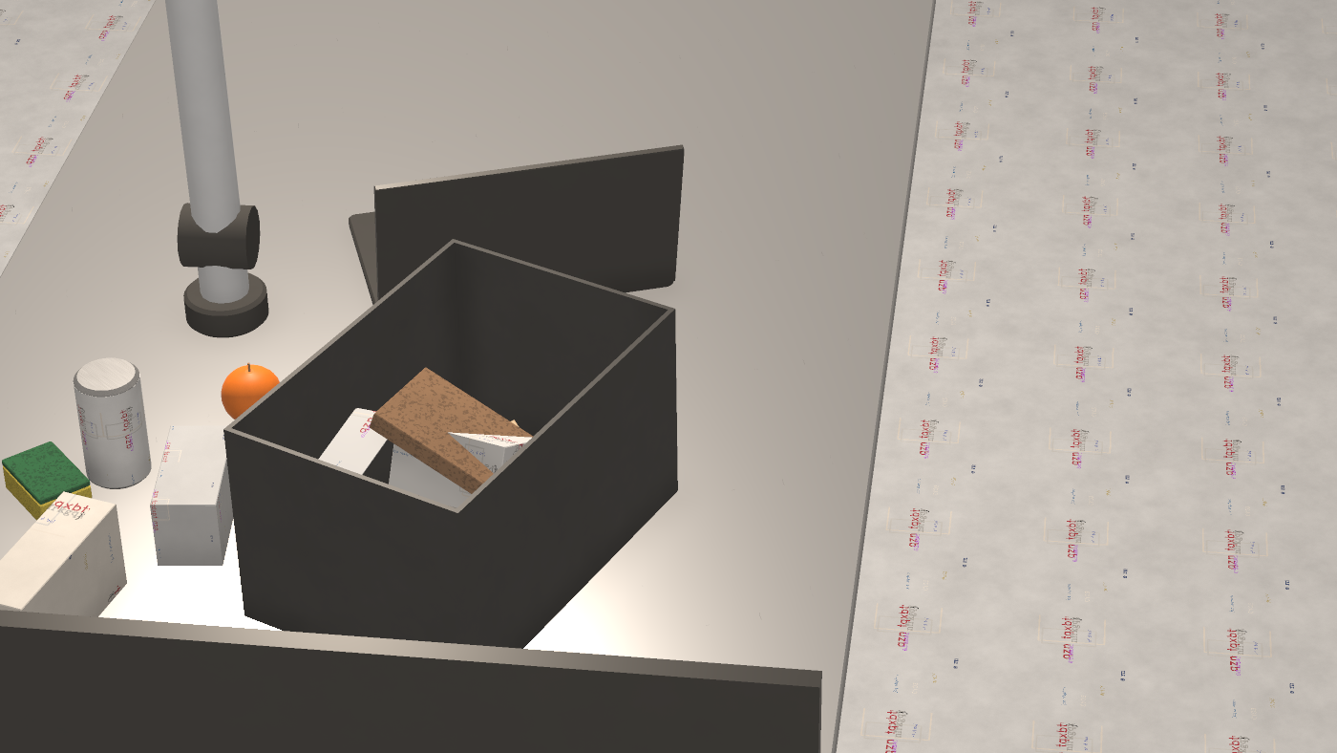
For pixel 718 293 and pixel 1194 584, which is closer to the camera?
pixel 718 293

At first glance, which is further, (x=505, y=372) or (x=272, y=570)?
(x=505, y=372)

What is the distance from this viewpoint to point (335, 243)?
361.7 centimetres

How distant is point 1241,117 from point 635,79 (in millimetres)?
1639

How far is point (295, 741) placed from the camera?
8.421ft

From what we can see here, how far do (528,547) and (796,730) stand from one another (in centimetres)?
54.1

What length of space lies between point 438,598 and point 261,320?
0.671m

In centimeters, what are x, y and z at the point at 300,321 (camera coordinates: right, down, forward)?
(-40.3, -6.0, 348.5)

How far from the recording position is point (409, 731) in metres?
2.545

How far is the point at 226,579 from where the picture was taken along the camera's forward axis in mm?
3110

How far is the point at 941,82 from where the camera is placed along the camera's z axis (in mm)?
5340

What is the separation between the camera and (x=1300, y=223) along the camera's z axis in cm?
495.9

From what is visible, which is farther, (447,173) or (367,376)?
(447,173)

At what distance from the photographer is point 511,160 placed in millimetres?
3765

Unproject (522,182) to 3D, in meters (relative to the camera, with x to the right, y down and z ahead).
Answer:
(-0.153, -0.205, 3.355)

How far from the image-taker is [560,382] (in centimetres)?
322.3

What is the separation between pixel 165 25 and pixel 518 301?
3.460 feet
